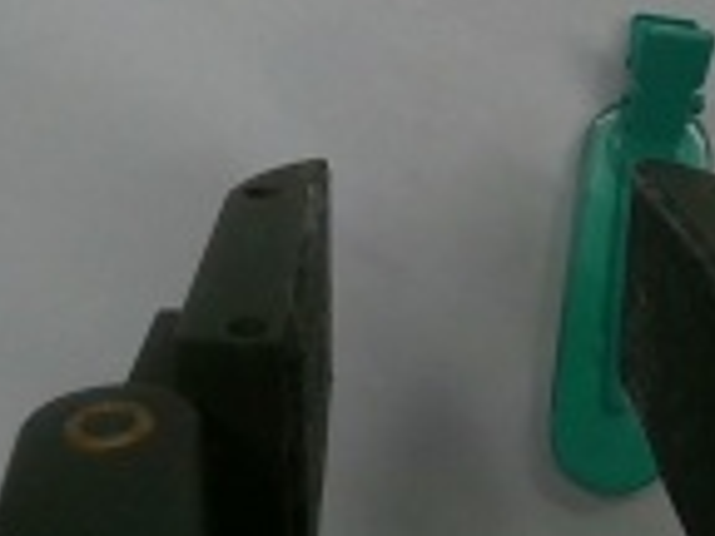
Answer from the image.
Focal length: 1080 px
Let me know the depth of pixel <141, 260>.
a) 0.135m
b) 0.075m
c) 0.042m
a) 0.135m
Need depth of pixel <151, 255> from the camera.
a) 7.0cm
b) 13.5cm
b) 13.5cm
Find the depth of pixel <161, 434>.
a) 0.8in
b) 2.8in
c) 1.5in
b) 2.8in
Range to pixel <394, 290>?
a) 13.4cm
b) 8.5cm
a) 13.4cm
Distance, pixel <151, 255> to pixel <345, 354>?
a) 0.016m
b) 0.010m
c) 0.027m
c) 0.027m
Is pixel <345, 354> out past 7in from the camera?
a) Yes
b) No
b) No
